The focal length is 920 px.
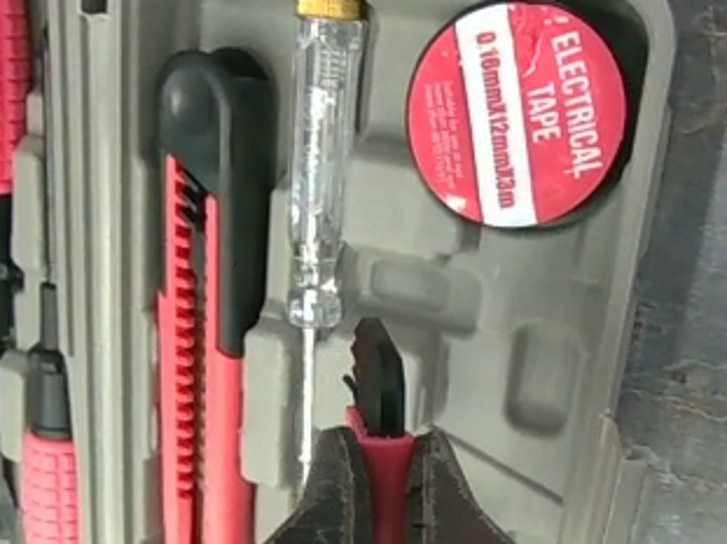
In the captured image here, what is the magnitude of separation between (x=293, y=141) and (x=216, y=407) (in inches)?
2.65

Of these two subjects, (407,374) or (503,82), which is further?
(407,374)

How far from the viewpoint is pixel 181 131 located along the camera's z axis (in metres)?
0.208

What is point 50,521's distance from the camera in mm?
252

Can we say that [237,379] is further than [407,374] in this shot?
Yes

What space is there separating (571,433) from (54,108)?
139mm

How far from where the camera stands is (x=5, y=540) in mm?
285

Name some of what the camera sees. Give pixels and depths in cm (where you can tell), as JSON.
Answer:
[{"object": "clear tester screwdriver", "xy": [316, 178]}, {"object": "knife", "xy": [204, 365], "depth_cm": 22.7}]

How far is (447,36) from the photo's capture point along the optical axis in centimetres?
17.7

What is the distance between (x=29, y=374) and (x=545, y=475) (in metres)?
0.144

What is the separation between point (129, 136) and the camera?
0.706ft

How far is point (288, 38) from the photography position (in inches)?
8.33

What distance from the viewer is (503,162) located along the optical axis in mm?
173

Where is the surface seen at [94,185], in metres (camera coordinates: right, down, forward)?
(-0.064, -0.020, 0.223)

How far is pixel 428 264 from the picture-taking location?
0.198 meters

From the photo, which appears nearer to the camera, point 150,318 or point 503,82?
point 503,82

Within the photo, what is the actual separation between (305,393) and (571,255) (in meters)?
0.073

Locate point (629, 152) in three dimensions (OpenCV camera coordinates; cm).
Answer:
(4.9, -2.2, 16.8)
